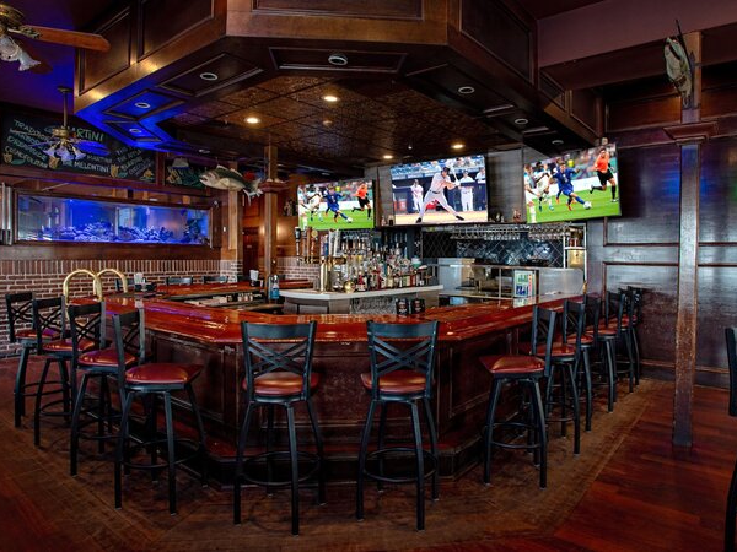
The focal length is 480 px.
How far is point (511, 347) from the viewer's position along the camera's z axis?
3.88 metres

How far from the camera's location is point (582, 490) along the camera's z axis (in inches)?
113

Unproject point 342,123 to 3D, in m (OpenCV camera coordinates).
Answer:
(-0.28, -1.64, 5.13)

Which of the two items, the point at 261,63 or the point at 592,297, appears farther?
the point at 592,297

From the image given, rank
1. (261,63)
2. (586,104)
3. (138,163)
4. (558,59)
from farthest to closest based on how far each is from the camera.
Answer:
(138,163) > (586,104) > (558,59) > (261,63)

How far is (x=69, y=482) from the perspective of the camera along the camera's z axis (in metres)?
3.05

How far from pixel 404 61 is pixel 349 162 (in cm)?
424

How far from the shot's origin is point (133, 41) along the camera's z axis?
3.75 meters

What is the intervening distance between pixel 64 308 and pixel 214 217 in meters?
5.07

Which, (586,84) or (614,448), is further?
(586,84)

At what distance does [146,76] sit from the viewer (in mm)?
3599

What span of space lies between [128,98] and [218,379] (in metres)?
2.55

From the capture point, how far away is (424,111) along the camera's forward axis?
463cm

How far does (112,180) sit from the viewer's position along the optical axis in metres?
7.40

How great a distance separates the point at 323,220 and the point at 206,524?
20.2ft

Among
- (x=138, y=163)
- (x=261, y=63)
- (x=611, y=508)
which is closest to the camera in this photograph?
(x=611, y=508)

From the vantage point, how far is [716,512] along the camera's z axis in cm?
259

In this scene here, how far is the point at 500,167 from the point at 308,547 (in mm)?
5378

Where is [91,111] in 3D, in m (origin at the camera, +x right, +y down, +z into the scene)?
(-2.52, -1.51, 4.46)

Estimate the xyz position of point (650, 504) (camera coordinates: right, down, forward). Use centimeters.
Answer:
(162, 132, 268)

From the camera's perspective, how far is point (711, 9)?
10.9 feet

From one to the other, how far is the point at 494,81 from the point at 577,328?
1.91 m

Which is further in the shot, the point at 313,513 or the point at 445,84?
the point at 445,84
